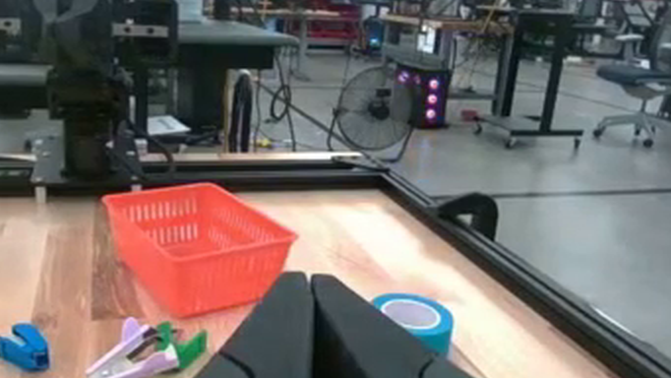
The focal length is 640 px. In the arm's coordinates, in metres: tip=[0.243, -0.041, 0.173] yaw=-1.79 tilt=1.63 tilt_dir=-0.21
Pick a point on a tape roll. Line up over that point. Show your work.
Tape roll: pixel (433, 315)
Going straight down, the gripper lands: below the picture
Error right in the picture ~ 0.131 m
Error up in the picture ~ 0.316 m
Picture right, in the arm's axes = (cos(yaw), sin(yaw)) = (cos(-1.79), sin(-1.79)) = (-0.217, -0.976)
Picture up, in the arm's axes = (-sin(yaw), cos(yaw)) = (0.976, -0.217)
Move = error right * picture right + error up * picture up = 0.131 * (-0.217, -0.976) + 0.316 * (0.976, -0.217) = (0.280, -0.196) m
Target = tip + move = (0.243, -0.041) + (0.280, -0.196) = (0.523, -0.237) m
Length of the move = sqrt(0.280**2 + (-0.196)**2) = 0.342 m
Lined up to begin with (within 0.02 m)? 0.342 >= 0.02, so no
